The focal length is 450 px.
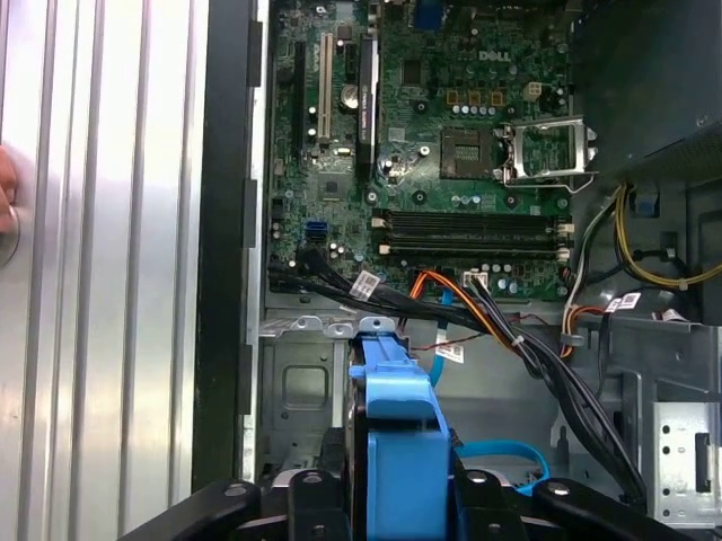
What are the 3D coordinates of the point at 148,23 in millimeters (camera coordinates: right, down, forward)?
(-181, -218, 383)

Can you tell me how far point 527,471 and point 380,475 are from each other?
0.316 m

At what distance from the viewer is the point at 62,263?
370mm

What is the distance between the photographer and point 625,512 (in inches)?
3.90

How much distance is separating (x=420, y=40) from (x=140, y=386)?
370mm

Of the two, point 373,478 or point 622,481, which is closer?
point 373,478

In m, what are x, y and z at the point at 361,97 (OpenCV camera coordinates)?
(0.002, -0.118, 0.294)

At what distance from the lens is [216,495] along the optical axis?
0.103m

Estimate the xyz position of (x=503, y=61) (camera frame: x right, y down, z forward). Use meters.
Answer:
(0.121, -0.178, 0.370)

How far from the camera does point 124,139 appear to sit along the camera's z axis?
376 millimetres

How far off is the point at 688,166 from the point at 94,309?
0.461 m

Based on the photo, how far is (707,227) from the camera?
14.14 inches

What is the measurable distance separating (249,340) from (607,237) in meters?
0.316

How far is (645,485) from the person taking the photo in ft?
0.723

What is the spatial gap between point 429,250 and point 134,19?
0.322 meters

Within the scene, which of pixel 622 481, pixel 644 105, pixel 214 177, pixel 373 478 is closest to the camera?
pixel 373 478

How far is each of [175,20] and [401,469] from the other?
419 mm

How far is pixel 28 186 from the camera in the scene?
1.218 ft

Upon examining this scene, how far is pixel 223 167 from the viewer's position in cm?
20.1

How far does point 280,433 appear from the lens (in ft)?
1.195

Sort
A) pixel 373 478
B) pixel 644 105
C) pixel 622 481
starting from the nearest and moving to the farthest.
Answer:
1. pixel 373 478
2. pixel 622 481
3. pixel 644 105

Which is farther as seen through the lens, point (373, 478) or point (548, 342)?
point (548, 342)

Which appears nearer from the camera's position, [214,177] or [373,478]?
[373,478]
